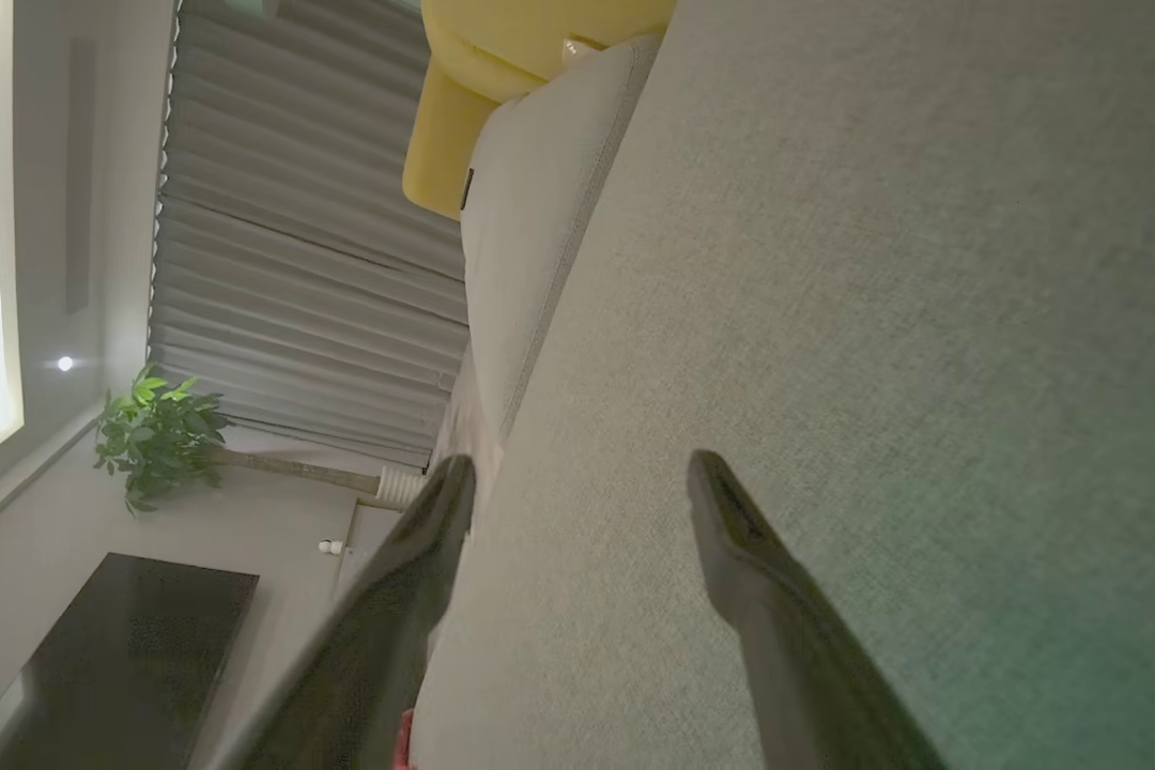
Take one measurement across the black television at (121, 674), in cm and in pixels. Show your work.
Physical span ≈ 76.3 cm
Edges: (40, 644), (207, 707)
Span in pixels = √((207 - 40)² + (707 - 644)²) = 178 px
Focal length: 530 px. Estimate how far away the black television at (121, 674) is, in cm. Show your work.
Depth = focal length × physical span / span in pixels = 530 × 76.3 / 178 = 227.2 cm
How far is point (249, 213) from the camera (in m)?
3.416
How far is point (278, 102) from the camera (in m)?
3.165
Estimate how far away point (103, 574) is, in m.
2.515
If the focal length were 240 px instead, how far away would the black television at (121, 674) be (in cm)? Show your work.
Depth = focal length × physical span / span in pixels = 240 × 76.3 / 178 = 102.9 cm
